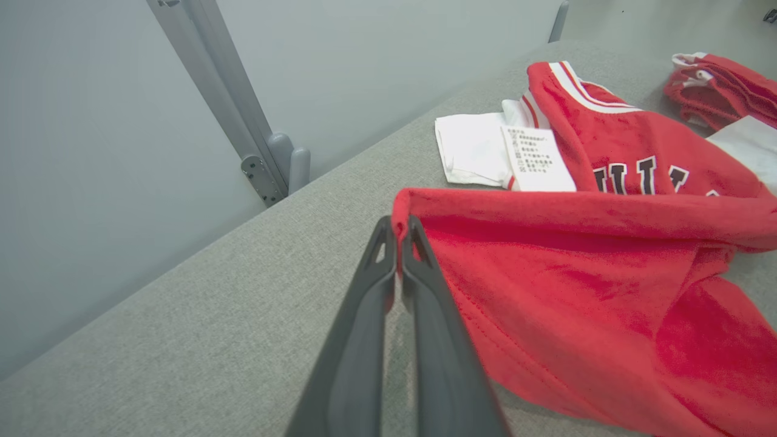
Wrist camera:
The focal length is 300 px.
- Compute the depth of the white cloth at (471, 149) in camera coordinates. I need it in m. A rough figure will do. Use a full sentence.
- The white cloth at (471, 149) has a depth from the camera of 0.28 m.
